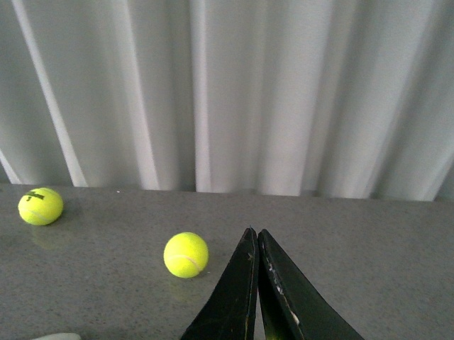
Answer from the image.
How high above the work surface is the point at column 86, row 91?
21.8 centimetres
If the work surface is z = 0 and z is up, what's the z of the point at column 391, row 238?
0.0 centimetres
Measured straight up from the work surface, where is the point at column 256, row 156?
8.2 centimetres
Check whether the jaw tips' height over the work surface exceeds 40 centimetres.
no
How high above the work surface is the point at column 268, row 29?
33.2 centimetres
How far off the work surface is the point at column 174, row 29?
32.6 centimetres
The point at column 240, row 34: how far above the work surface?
32.3 centimetres
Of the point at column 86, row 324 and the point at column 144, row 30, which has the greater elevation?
the point at column 144, row 30
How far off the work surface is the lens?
36.3 centimetres
